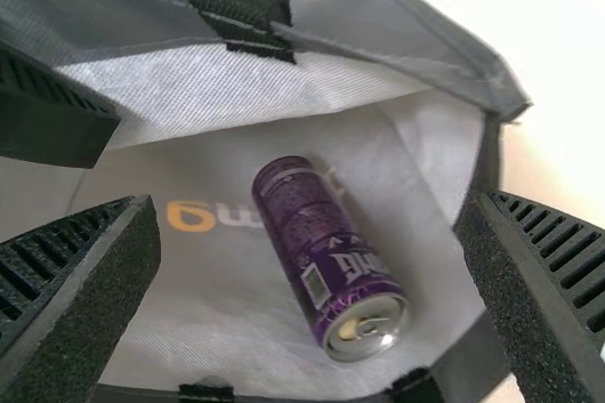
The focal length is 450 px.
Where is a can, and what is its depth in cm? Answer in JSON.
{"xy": [352, 303], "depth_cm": 24.0}
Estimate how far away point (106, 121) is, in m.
0.16
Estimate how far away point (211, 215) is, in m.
0.35
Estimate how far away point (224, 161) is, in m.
0.39
